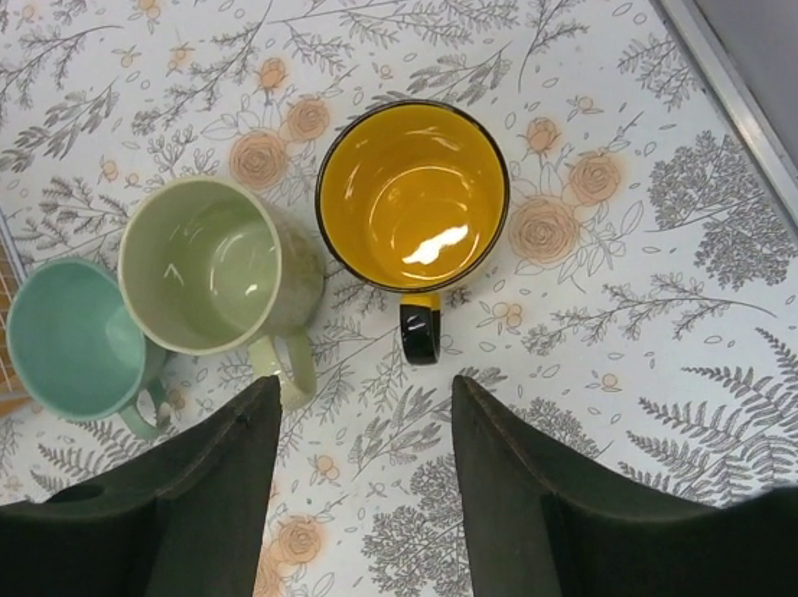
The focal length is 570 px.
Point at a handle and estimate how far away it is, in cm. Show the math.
Pixel: (419, 306)
Edges: (419, 294), (423, 364)
Span in pixels = sqrt((423 - 419)^2 + (364 - 294)^2) = 70 px
True span ≈ 3.3 cm
Depth = focal length * true span / span in pixels = 570 * 3.3 / 70 = 26.9 cm
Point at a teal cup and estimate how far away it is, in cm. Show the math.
Pixel: (82, 356)
Edges: (30, 276), (142, 437)
Span in pixels = sqrt((142 - 30)^2 + (437 - 276)^2) = 196 px
True span ≈ 11.3 cm
Depth = focal length * true span / span in pixels = 570 * 11.3 / 196 = 32.9 cm
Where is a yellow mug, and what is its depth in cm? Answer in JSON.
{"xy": [413, 201], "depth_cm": 32.4}
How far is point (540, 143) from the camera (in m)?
0.327
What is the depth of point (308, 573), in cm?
35.1
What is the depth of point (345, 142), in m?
0.259
